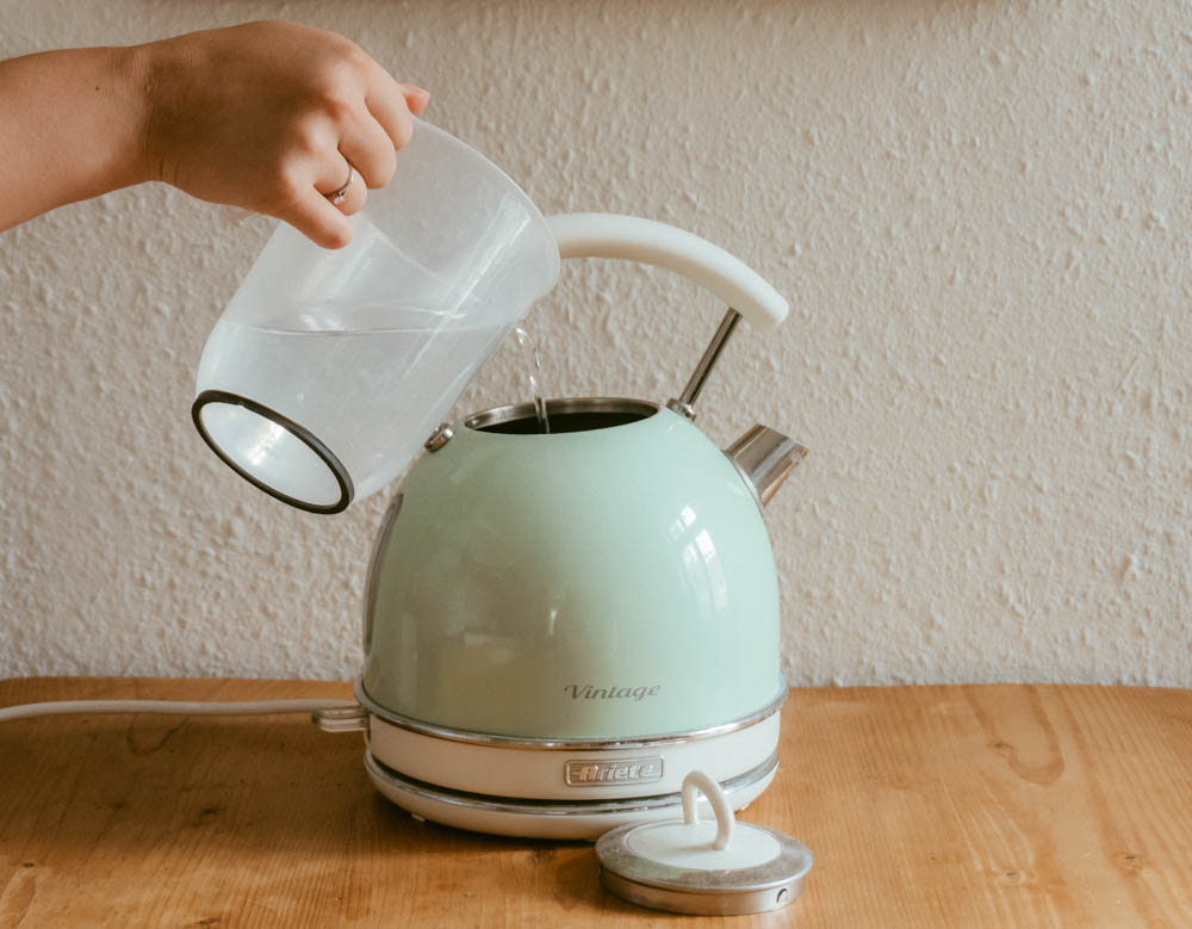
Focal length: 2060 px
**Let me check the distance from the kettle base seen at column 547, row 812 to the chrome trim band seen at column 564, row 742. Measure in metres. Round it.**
Approx. 0.03 meters.

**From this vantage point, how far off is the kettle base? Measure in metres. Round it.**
Approx. 0.88 meters.

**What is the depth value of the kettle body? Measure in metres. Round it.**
Approx. 0.87 meters.

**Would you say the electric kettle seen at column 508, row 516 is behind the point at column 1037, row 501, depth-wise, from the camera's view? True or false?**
False.

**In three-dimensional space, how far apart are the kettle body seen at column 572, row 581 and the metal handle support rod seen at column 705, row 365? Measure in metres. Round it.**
Approx. 0.16 meters.

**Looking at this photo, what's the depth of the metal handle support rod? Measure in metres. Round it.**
Approx. 0.98 meters.

